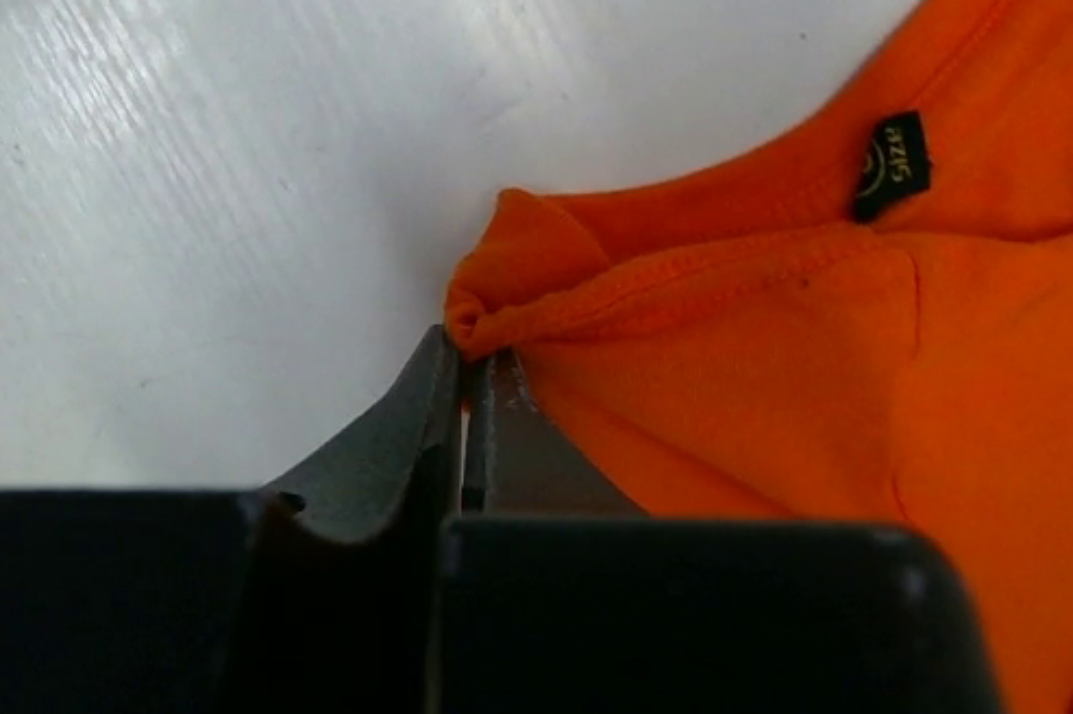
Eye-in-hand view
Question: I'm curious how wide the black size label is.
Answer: 1.3 cm

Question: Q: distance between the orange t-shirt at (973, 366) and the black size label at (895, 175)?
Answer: 4.8 cm

